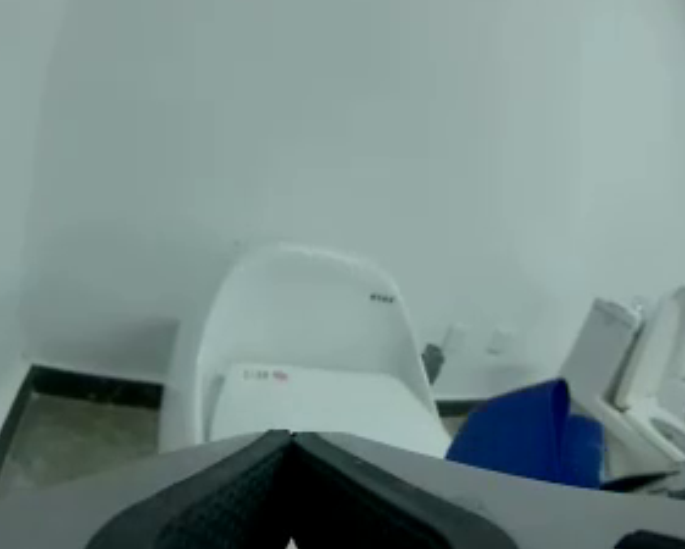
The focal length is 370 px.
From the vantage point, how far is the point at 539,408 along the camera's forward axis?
20.0 centimetres

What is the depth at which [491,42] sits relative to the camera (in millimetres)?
922

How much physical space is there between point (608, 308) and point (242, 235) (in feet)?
3.822

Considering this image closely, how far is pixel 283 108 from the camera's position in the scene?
0.777 metres

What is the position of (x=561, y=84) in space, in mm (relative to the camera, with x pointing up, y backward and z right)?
(613, -1077, 747)

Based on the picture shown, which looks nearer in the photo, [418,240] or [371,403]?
[371,403]

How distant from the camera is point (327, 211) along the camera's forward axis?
0.922 metres

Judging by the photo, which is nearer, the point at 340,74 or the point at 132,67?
the point at 132,67

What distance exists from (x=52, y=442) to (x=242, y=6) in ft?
3.542

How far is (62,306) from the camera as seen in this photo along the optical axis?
0.715m

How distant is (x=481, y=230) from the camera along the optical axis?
1158 mm

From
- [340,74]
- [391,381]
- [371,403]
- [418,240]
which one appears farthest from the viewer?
[418,240]

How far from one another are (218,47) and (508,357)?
1.492 meters

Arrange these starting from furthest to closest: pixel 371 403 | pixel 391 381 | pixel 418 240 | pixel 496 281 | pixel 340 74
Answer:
pixel 496 281, pixel 418 240, pixel 340 74, pixel 391 381, pixel 371 403

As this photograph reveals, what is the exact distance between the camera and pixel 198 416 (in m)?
0.420

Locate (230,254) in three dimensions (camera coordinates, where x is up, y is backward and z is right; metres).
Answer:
(0.046, -0.852, -0.267)

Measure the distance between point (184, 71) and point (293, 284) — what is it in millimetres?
507

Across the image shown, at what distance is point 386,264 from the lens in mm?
1059

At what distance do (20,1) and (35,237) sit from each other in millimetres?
494

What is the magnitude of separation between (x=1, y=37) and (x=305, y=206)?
0.704 m

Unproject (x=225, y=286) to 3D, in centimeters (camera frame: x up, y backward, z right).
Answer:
(-1.9, -51.1, -16.7)

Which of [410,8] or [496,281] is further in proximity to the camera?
[496,281]

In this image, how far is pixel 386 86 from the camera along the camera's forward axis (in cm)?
85.6
